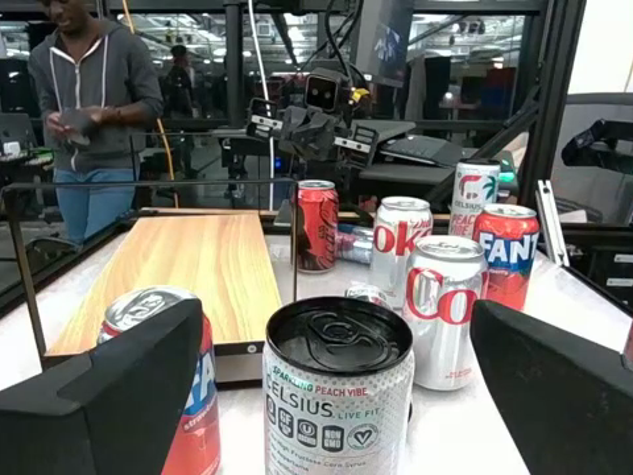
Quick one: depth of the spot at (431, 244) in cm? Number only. 35.2
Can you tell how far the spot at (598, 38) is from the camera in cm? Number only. 285.2
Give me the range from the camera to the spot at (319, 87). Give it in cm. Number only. 58.1
